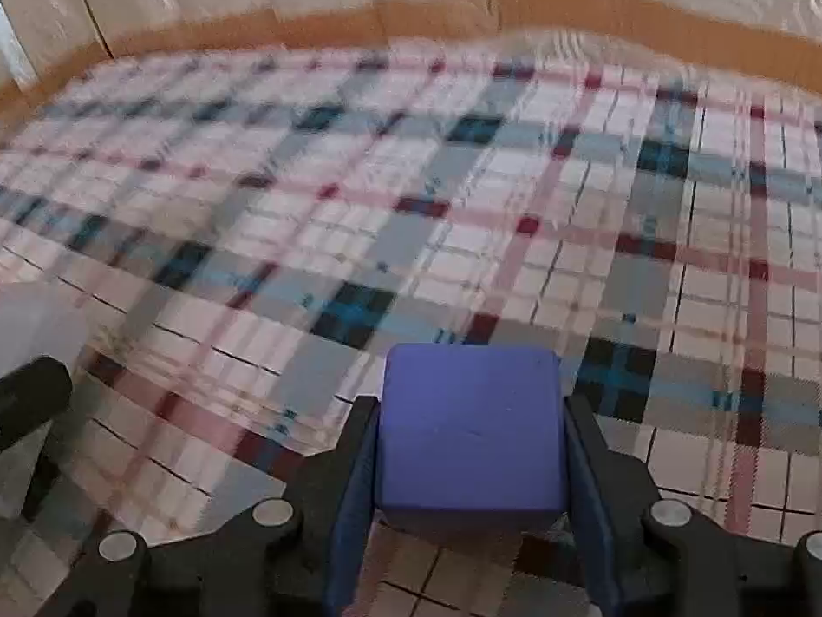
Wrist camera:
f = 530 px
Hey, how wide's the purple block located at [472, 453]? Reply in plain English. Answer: Side to side, the width of the purple block located at [472, 453] is about 3.8 centimeters.
